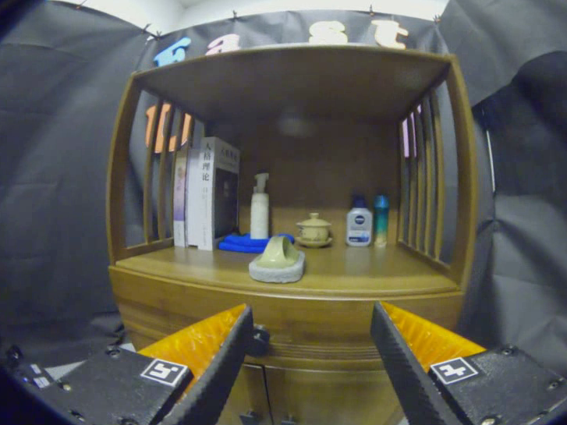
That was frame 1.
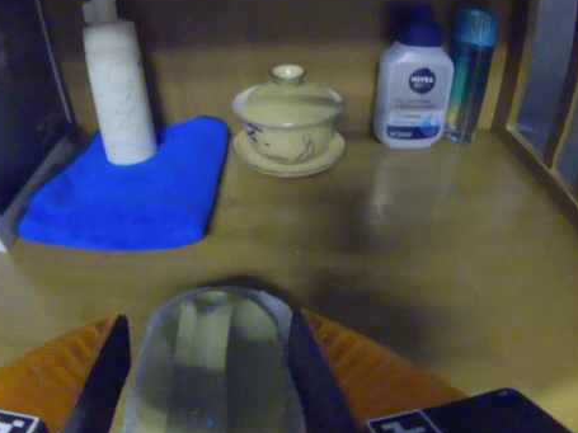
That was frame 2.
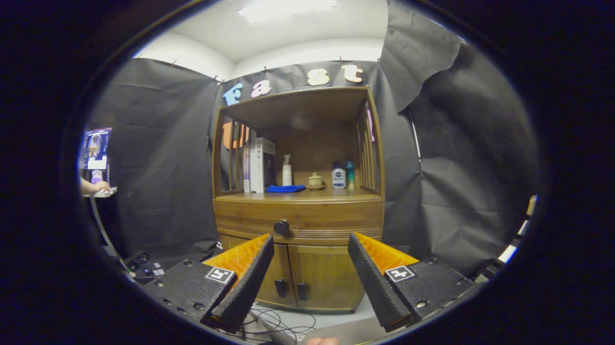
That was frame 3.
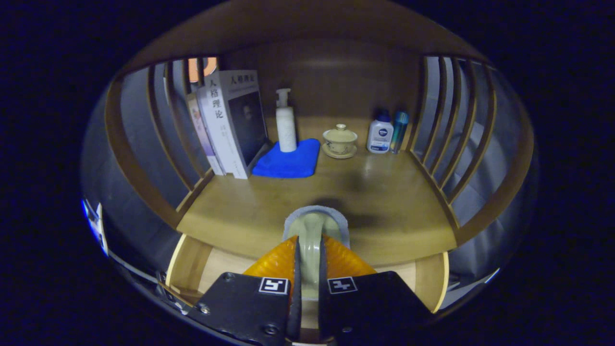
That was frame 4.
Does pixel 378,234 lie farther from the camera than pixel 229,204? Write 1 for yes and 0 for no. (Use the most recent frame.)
0
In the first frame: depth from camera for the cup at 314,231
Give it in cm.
55.3
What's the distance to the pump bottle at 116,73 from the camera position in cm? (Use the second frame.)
26.6
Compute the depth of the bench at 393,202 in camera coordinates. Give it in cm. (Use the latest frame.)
24.4
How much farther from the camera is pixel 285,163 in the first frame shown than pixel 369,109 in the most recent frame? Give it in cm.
30.8
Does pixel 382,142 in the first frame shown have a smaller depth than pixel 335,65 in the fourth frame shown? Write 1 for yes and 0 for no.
0
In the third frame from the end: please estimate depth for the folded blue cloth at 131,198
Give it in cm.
26.3
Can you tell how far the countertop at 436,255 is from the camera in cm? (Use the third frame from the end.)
24.3
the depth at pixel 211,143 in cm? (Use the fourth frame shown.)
27.1
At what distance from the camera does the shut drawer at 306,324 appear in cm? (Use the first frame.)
28.2
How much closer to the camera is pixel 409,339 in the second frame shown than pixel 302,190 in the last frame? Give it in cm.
8.5
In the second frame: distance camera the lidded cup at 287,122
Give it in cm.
27.1
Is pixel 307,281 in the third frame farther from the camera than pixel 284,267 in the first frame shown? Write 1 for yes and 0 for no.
1
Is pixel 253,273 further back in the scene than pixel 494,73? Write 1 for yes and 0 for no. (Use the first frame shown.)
0
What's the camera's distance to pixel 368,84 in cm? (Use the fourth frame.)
28.1
